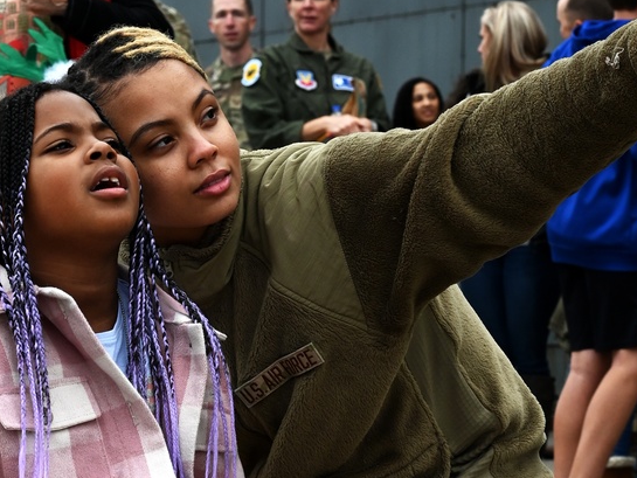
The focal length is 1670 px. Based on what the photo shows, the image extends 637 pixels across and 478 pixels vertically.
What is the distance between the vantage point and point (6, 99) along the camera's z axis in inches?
100

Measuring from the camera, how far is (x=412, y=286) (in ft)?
8.54

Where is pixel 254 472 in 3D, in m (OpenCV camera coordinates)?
(-0.11, 0.41, 2.89)

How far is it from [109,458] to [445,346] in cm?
73

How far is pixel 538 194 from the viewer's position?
246 cm

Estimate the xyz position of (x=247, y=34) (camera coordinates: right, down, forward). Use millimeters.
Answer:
(-356, -1020, 8383)

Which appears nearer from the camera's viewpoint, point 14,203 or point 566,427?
point 14,203

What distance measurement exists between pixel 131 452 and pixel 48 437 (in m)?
0.12

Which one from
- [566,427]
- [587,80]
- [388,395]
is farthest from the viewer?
[566,427]

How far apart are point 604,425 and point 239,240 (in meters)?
2.86

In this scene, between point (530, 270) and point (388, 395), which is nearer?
point (388, 395)

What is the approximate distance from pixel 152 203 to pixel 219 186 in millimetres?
112

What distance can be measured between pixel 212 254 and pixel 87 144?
351mm

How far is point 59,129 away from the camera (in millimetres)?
2473

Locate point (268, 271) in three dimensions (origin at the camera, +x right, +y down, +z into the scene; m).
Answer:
(-0.08, 0.05, 2.78)

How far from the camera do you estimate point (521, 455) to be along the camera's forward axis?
9.66 feet

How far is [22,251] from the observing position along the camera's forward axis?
7.88 ft

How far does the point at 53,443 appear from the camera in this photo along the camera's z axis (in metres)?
2.32

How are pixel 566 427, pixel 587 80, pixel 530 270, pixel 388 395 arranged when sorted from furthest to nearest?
pixel 530 270
pixel 566 427
pixel 388 395
pixel 587 80

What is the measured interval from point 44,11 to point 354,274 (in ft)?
5.08

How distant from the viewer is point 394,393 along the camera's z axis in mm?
2803

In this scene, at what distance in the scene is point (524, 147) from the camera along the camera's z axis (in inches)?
95.5

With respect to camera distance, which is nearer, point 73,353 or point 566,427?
point 73,353
